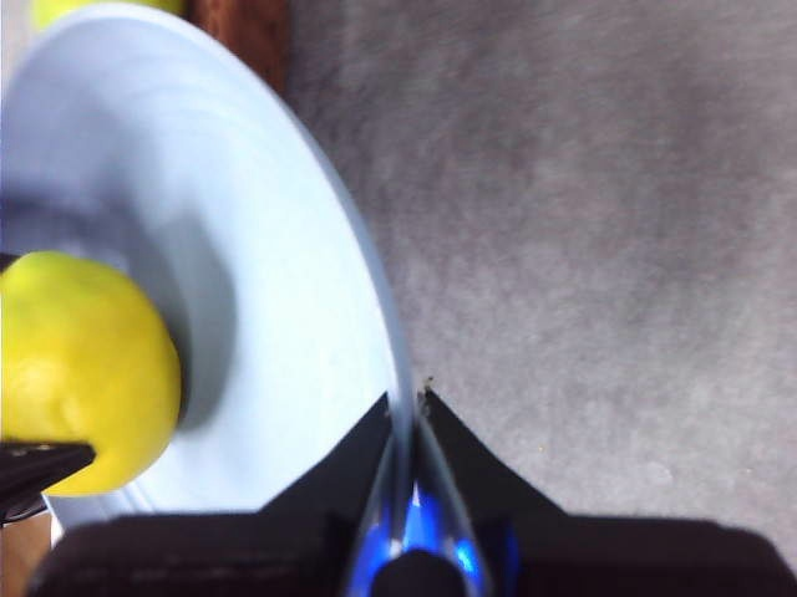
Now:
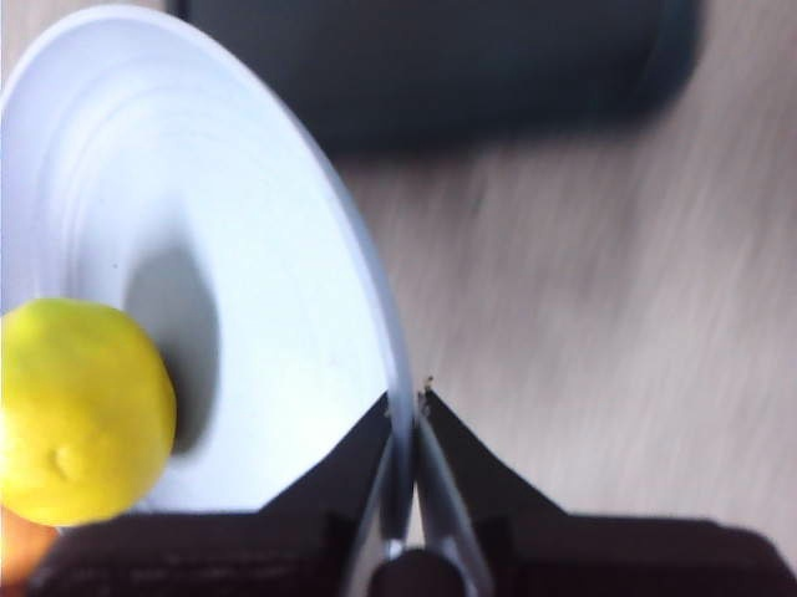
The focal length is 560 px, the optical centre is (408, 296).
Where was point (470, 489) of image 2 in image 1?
on the gripper
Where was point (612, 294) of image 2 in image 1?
[777, 37]
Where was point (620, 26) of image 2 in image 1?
out of view
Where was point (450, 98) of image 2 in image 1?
out of view
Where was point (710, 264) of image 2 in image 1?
out of view
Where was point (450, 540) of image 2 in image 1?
on the gripper
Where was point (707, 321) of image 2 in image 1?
out of view
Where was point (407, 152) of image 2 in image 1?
out of view
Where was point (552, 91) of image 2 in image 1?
out of view
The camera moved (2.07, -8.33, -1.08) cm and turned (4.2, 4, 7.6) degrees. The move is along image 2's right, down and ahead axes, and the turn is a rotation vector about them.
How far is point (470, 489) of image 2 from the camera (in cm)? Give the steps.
In image 1: it moves with the camera, so can't triangulate
Estimated depth ~ 8.6 cm
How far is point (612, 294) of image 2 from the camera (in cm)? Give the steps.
In image 1: (777, 37)
Lens distortion: small
Without the rotation = (777, 37) rotated by (-4.2, -4, -7.6) degrees = (681, 54)
Parallax in y = 54 - 294 = -240 px
Pixels from centre = 54 - 296 = -242 px
Depth = (focal length * move down - pixels from centre * move ahead) / parallax = (560 * (-8.33) - (-242) * (-1.08)) / (-240) = (-4664.8 - 261.36) / (-240) = -4926.16 / (-240) = 20.5 cm
